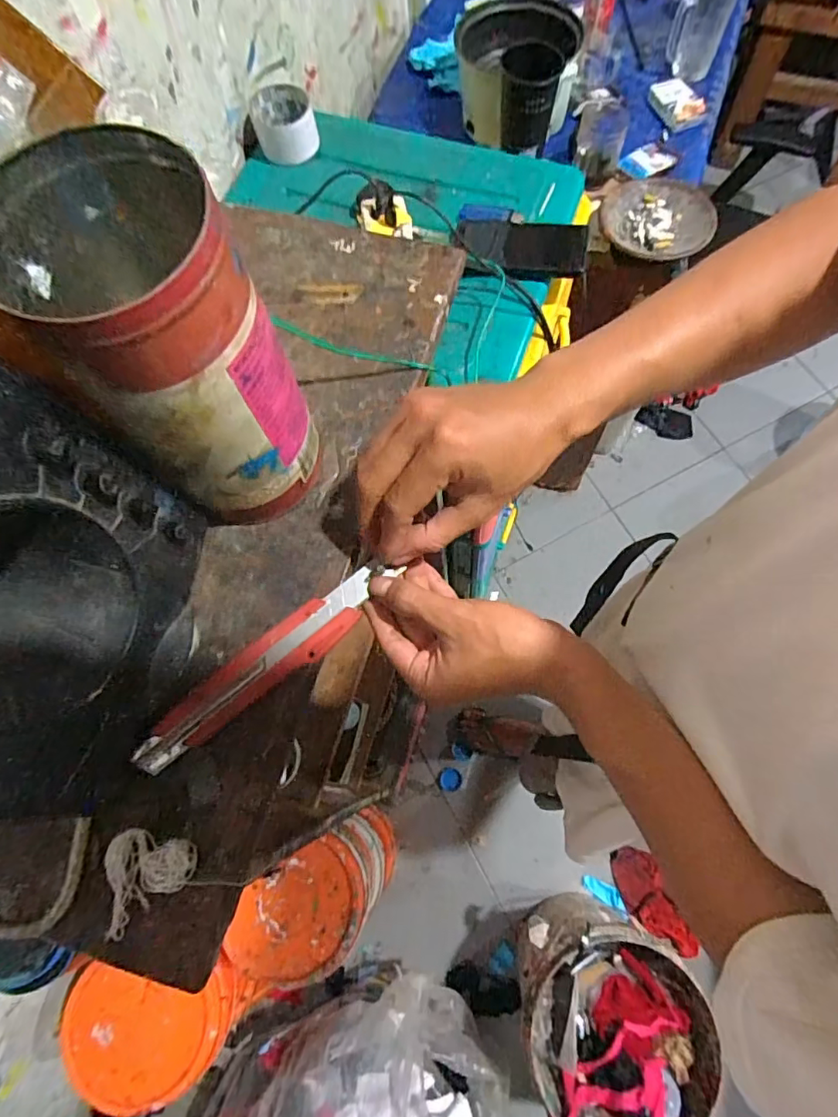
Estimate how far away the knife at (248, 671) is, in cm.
32.4
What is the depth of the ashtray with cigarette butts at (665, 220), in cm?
84.1
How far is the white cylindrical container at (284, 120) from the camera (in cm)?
72.1
